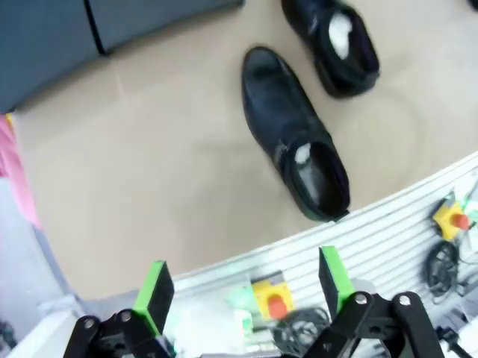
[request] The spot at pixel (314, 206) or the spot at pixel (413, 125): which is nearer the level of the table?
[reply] The spot at pixel (413, 125).
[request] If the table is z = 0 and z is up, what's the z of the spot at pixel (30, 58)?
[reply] 0.075 m.
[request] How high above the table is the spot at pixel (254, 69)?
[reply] 0.029 m.
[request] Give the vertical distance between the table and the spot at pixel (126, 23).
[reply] 0.067 m.
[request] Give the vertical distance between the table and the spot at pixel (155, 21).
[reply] 0.063 m.
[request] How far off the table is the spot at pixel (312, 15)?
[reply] 0.062 m.
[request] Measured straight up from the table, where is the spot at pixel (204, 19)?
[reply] 0.000 m.
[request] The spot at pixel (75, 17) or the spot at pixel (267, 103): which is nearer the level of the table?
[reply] The spot at pixel (267, 103).
